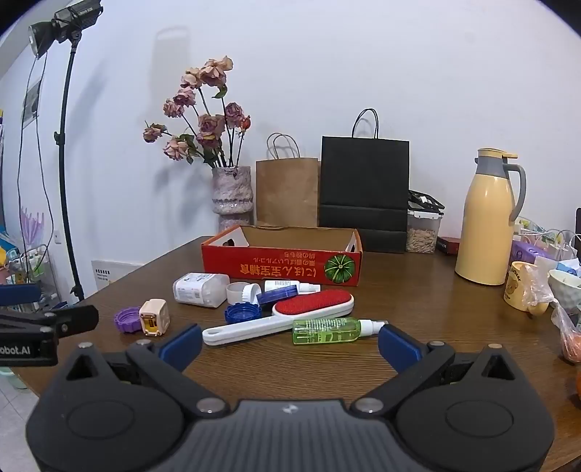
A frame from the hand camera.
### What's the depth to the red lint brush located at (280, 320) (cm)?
35.7 centimetres or so.

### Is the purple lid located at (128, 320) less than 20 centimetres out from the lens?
No

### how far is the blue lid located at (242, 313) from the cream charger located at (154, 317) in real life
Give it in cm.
Roughly 12.9 centimetres in a straight line.

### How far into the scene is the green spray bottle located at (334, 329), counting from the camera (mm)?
Maybe 330 millimetres.

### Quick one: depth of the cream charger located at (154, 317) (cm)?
Roughly 33.3 centimetres from the viewpoint.

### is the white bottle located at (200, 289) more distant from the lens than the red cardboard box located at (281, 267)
No

